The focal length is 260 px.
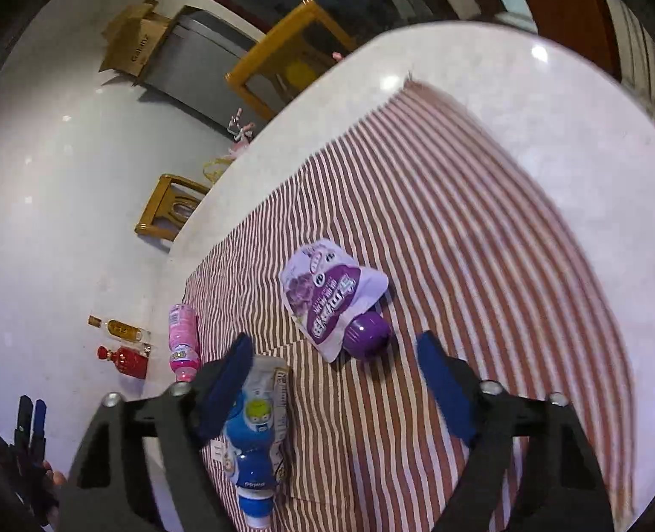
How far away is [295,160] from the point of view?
1.233ft

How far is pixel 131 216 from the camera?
953mm

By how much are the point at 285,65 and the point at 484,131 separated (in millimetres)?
719

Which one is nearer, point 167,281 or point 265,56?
point 265,56

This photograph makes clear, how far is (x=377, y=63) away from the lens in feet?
1.126

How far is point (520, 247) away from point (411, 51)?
1.217 feet

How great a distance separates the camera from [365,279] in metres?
0.182

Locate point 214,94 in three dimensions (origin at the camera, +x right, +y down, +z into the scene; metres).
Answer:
(-0.772, -1.150, 1.358)

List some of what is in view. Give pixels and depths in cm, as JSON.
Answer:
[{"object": "round purple cap", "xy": [368, 336], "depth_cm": 15.8}, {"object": "blue pouch", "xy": [256, 437], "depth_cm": 15.8}]

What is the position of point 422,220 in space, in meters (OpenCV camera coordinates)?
(0.070, -0.033, 0.181)

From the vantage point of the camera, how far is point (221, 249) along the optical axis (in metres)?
0.447

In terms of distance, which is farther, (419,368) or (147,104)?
(147,104)

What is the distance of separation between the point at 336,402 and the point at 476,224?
15.8 cm

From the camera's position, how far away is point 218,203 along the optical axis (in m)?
0.596

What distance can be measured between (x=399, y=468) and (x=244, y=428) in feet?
0.368

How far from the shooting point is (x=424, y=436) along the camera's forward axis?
0.122 meters

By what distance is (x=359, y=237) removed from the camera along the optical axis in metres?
0.221

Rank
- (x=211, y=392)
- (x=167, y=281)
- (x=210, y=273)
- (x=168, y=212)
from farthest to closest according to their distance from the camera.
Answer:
(x=168, y=212) → (x=167, y=281) → (x=210, y=273) → (x=211, y=392)
